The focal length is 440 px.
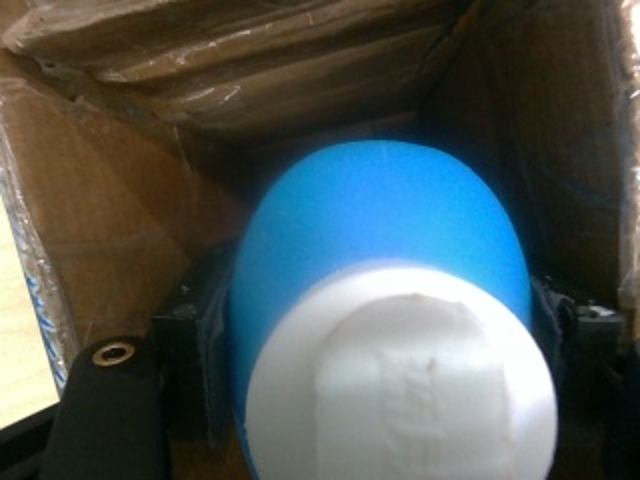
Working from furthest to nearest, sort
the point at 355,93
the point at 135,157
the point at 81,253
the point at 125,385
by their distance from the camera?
the point at 355,93 > the point at 135,157 > the point at 81,253 > the point at 125,385

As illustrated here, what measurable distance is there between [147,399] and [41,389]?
0.900ft

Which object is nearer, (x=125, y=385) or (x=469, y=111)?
(x=125, y=385)

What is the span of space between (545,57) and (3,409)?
1.152 feet

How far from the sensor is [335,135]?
22.1 cm

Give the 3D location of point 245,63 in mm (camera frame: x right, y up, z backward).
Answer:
(-20, 47, -115)

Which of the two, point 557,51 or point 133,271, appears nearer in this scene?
point 557,51

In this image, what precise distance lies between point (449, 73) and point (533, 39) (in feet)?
0.20

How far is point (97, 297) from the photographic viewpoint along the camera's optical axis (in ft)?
0.28

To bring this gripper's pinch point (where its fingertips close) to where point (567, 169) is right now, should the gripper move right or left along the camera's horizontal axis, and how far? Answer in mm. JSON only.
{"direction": "right", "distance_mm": 37}

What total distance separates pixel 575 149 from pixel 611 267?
0.02 metres

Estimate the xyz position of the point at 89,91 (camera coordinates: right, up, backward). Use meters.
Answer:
(-0.053, 0.034, -0.099)

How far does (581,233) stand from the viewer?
3.09 inches

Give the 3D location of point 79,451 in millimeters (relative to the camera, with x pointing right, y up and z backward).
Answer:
(-30, -26, -54)

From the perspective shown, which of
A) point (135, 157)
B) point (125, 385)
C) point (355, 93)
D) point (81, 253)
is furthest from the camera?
point (355, 93)

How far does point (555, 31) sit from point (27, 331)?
0.32m

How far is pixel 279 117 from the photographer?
0.17 meters

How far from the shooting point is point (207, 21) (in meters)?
0.09

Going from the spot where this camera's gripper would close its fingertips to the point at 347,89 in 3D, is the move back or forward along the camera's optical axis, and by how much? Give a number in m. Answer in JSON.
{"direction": "forward", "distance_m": 0.039}

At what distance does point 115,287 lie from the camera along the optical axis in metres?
0.09

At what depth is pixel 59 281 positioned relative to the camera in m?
0.08

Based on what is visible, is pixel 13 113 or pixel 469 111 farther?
pixel 469 111

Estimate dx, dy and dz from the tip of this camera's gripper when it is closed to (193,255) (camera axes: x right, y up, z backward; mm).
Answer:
(-45, 3, -7)

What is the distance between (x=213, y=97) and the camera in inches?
5.33

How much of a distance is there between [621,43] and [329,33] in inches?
2.56

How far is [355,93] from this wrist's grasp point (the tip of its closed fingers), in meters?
0.08

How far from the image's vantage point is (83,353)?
6.8 centimetres
